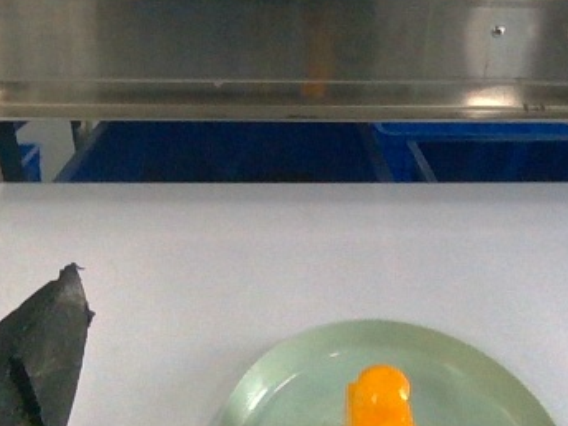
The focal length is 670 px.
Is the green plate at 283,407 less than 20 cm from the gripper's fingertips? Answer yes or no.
No

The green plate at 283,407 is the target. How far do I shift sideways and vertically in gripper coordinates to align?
Left 1.5 cm, down 24.4 cm

